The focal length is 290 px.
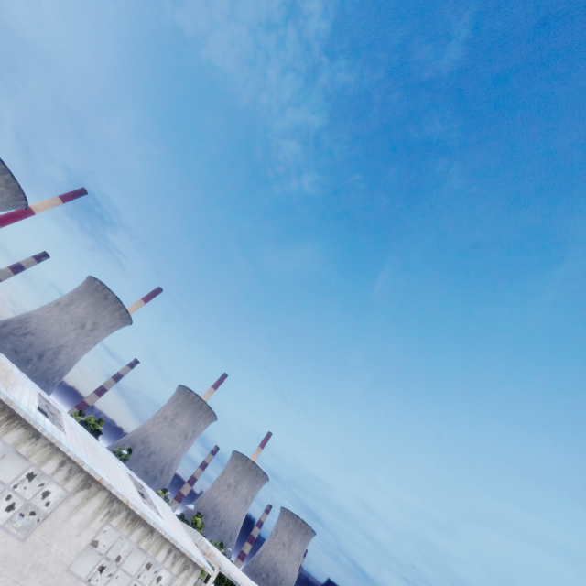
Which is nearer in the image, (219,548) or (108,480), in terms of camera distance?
(108,480)

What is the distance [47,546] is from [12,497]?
16538mm

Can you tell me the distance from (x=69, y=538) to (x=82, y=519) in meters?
0.77

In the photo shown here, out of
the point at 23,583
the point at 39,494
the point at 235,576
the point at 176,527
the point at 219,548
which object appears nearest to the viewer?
the point at 23,583

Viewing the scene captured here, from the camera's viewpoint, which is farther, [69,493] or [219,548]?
[219,548]

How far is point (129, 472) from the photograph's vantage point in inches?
837

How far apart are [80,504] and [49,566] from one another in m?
2.30

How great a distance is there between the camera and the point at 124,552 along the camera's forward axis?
69.1 ft

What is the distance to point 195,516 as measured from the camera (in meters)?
62.3

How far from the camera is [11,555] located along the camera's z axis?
12078 millimetres

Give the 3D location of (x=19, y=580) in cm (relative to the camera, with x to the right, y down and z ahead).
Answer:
(-1134, 1195, 1216)

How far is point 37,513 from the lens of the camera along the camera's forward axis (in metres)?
24.3

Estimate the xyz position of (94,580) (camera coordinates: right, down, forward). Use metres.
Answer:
(-13.66, 19.78, 20.19)

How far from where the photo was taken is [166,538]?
16.2m

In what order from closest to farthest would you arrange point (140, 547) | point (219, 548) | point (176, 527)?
point (140, 547) → point (176, 527) → point (219, 548)

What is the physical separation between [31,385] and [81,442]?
5052 millimetres

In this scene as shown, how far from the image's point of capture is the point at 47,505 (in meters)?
24.8

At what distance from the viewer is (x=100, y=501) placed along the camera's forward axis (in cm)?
1438

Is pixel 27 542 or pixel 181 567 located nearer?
pixel 27 542

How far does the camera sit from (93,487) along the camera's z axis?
14266 millimetres

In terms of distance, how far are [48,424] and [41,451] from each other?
128cm

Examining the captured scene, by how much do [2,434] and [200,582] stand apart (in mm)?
67904

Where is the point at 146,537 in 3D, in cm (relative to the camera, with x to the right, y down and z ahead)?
(-781, 1302, 1558)
